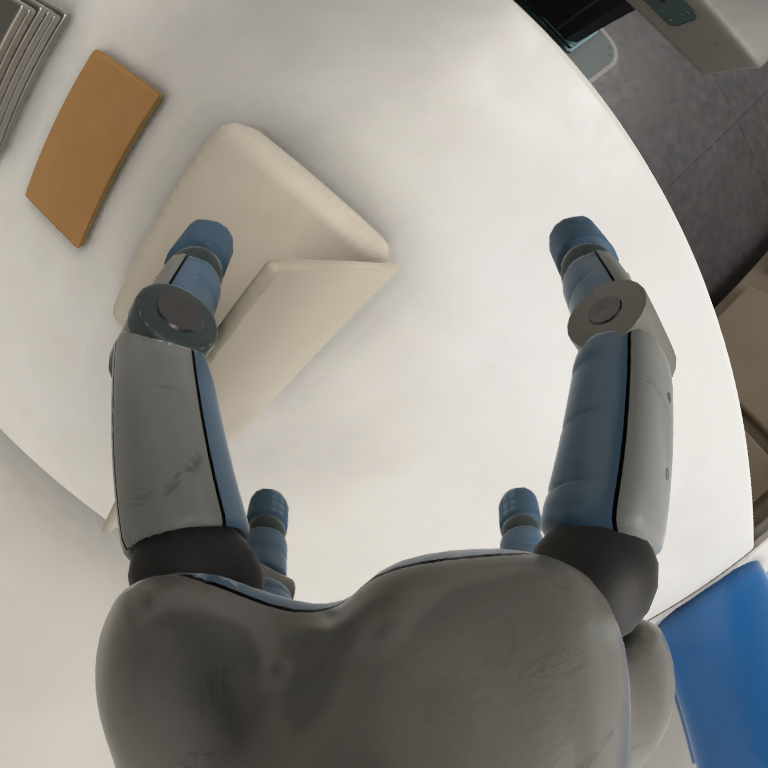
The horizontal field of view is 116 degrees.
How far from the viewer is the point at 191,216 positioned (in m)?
0.182

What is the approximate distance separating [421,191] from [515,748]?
0.829ft

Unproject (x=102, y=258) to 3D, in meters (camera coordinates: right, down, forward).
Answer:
(-0.229, -0.102, 0.238)

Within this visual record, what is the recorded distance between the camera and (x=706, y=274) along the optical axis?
41.81 inches

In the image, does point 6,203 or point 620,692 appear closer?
point 620,692

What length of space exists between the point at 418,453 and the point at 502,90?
0.291 metres

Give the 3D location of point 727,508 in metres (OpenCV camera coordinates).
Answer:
(0.536, 0.194, 0.398)

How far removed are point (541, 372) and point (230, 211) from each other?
9.81 inches

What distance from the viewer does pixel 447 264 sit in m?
0.245

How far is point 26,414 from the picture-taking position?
0.326m

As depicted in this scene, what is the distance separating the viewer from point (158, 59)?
16.3 centimetres

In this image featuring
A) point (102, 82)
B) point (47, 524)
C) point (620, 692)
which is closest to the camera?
point (620, 692)

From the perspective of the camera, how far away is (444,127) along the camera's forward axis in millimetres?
198

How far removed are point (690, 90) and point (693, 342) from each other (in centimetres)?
132.8

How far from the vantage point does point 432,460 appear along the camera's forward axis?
334mm

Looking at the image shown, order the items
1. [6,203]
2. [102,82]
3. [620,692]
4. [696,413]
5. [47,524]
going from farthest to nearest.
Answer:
[47,524]
[696,413]
[6,203]
[102,82]
[620,692]

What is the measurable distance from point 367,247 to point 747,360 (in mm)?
1277

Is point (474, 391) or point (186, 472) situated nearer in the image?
point (186, 472)

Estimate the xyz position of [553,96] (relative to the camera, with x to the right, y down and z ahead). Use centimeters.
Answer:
(11.1, -18.8, 18.1)

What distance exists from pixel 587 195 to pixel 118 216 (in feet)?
1.129

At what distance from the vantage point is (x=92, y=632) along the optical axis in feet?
1.209

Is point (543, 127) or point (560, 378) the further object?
point (560, 378)

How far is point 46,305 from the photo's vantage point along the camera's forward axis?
25.6 centimetres
